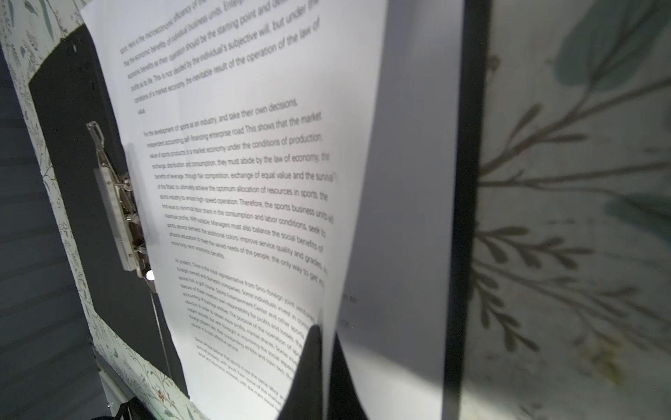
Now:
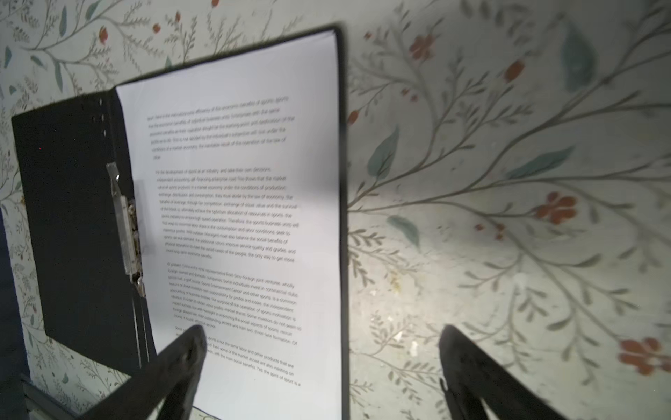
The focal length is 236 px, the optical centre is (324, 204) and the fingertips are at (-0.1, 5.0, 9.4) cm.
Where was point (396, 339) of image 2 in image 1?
out of view
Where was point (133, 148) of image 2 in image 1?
[115, 101]
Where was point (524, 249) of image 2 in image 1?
out of view
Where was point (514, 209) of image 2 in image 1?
out of view
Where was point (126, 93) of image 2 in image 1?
[92, 18]
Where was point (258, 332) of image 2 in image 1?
[290, 377]
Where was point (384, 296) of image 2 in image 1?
[565, 383]
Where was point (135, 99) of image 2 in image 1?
[103, 24]
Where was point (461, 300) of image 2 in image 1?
out of view
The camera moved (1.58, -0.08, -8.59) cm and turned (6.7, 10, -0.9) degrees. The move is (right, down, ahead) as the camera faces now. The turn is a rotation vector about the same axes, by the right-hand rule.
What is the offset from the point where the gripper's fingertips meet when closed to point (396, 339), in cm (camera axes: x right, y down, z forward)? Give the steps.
Same point in image 1: out of view, so can't triangulate
Depth by eye ≈ 15.8 cm
Right of the camera ≈ 4.9 cm
Down from the camera ≈ 8.5 cm
From the fingertips = (right, down, depth) − fingertips = (4.9, 8.5, 15.8) − (-0.1, 5.0, 9.4) = (5.0, 3.5, 6.4) cm
Between the fingers? no
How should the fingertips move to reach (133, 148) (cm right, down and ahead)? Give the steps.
Same point in image 1: (115, 101)
Lens distortion: small
Without the rotation = (115, 101) rotated by (-6.7, -10, 0.9) degrees = (43, 112)
Shift in x = 43 − 133 = -90 px
Pixels from centre = 43 − 324 = -281 px
Depth = (focal length × move right − pixels from centre × move ahead) ÷ shift = (236 × 1.58 − (-281) × (-8.59)) ÷ (-90) = (372.88 − 2413.79) ÷ (-90) = -2040.91 ÷ (-90) = 22.7 cm
Right of the camera ≈ -18.4 cm
Down from the camera ≈ -5.1 cm
From the fingertips = (right, down, depth) − fingertips = (-18.4, -5.1, 22.7) − (-0.1, 5.0, 9.4) = (-18.3, -10.1, 13.3) cm
Between the fingers? no
